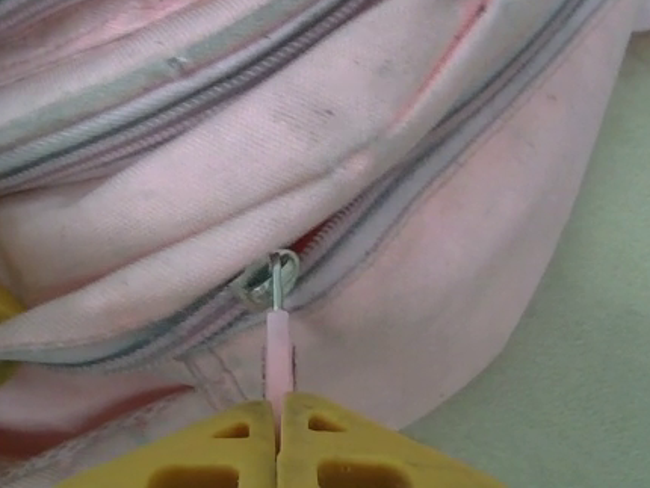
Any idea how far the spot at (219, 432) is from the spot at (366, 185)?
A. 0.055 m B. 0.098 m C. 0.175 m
A

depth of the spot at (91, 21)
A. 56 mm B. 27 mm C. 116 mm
C

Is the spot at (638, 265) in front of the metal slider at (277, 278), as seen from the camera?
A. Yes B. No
B

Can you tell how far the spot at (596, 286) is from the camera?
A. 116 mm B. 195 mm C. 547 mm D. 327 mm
B

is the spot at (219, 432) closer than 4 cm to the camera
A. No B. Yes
A

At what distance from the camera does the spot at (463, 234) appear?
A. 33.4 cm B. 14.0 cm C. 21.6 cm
B

